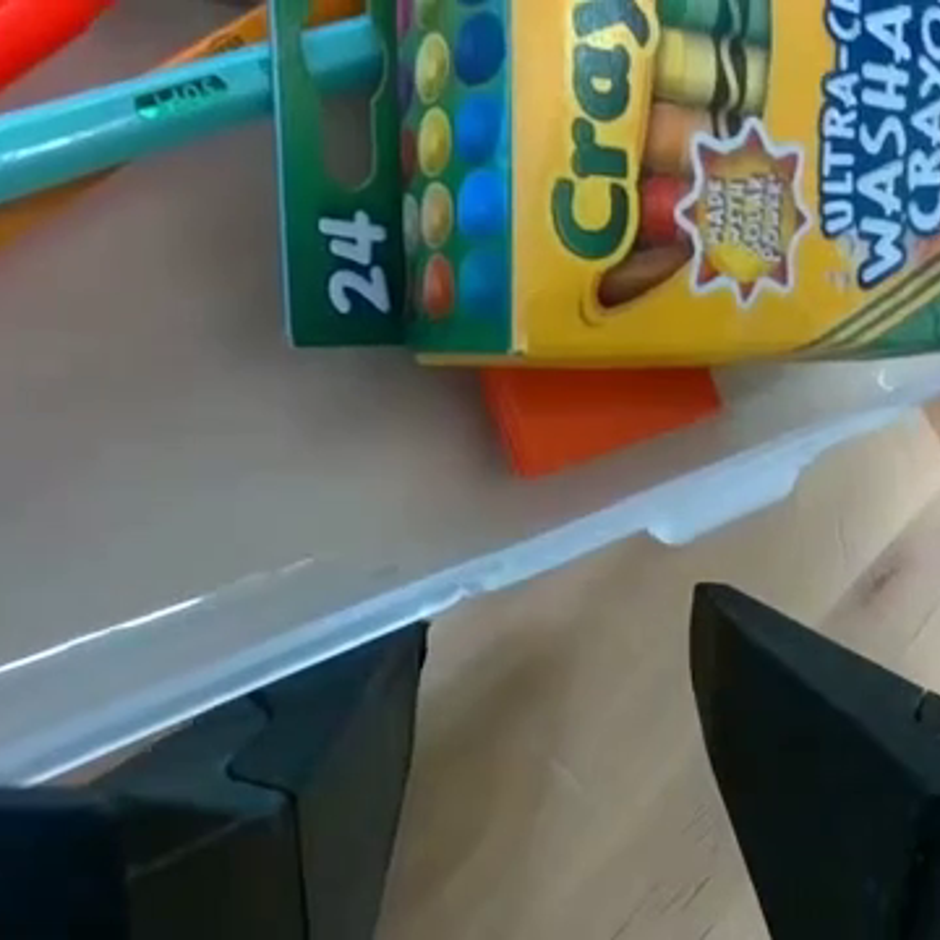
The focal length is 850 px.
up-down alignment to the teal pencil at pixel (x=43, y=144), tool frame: 5.8cm up
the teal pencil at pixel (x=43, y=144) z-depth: 9.0cm
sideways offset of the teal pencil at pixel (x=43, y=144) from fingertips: 5.8cm left
